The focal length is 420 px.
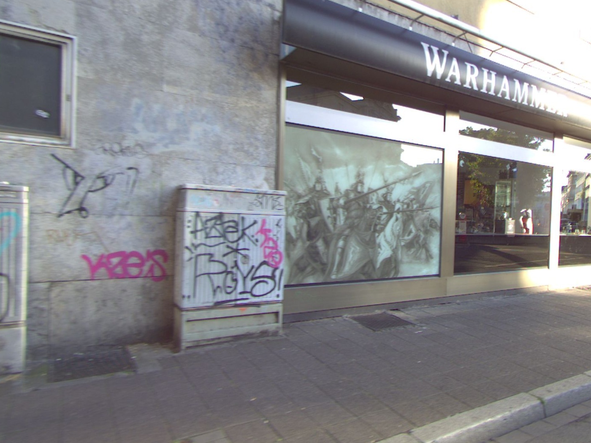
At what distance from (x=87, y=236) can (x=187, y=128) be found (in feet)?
4.67

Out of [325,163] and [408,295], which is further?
[408,295]

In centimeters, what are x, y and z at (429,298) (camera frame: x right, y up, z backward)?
(211, -117, -635)

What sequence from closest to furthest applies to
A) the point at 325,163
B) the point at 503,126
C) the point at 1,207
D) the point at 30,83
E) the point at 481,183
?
the point at 1,207 → the point at 30,83 → the point at 325,163 → the point at 503,126 → the point at 481,183

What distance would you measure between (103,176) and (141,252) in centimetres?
81

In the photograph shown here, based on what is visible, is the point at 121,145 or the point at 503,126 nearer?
the point at 121,145

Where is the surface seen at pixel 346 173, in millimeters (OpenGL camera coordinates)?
(696, 627, -5597)

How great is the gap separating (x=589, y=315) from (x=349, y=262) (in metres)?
3.75

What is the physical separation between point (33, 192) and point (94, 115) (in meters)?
0.86

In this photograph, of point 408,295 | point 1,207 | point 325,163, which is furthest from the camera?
point 408,295

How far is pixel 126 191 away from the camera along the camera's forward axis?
4.32 m

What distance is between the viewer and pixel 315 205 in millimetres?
5386

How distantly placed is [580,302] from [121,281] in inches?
278

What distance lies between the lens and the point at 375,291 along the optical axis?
595 cm

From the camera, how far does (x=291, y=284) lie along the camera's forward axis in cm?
505

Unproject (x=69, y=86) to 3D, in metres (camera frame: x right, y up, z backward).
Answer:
(-2.08, 1.20, -4.06)

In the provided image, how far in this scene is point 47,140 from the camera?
397cm

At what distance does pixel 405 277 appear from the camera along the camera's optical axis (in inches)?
238

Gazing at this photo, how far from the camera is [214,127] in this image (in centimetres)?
468

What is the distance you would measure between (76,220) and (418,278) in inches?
180

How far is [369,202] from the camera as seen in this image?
5.79 meters

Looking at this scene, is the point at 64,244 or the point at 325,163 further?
the point at 325,163

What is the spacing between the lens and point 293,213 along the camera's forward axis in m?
5.21
